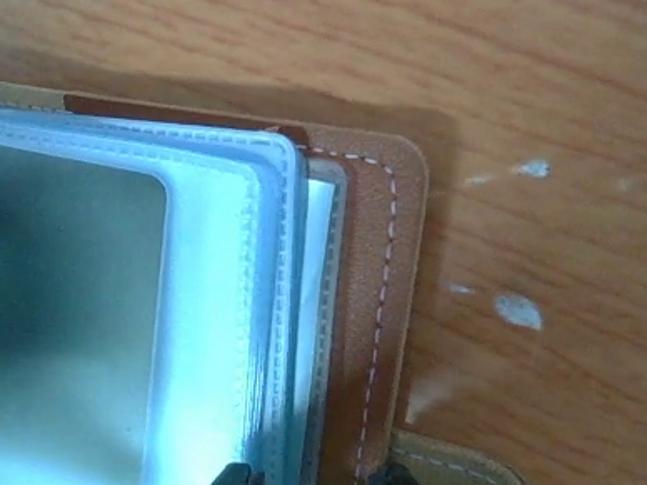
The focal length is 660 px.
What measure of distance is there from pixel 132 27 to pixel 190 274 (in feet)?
0.130

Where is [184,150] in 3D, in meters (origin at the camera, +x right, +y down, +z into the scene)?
(-0.019, -0.012, 0.088)

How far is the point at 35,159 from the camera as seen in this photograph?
9.6 centimetres

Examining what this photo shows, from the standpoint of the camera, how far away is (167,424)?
94mm

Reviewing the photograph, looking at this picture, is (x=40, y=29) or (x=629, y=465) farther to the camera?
(x=40, y=29)

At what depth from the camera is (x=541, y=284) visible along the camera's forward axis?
0.083 meters

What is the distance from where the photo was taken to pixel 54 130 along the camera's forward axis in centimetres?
9.4

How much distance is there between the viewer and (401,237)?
0.085 metres

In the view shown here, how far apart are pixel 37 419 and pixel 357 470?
5.2 cm

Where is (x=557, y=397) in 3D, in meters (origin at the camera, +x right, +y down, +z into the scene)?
(0.030, 0.020, 0.084)

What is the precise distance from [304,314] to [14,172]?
4.9 centimetres

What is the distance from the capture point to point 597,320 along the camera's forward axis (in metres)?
0.081

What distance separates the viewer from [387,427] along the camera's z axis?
0.088 m

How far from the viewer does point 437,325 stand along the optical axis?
0.089m

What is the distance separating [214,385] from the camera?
0.091 meters

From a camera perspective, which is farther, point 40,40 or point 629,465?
point 40,40

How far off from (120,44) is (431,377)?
68 millimetres

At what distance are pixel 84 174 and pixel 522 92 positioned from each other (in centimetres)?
6.0

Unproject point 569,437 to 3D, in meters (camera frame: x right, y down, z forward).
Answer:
(0.032, 0.025, 0.084)
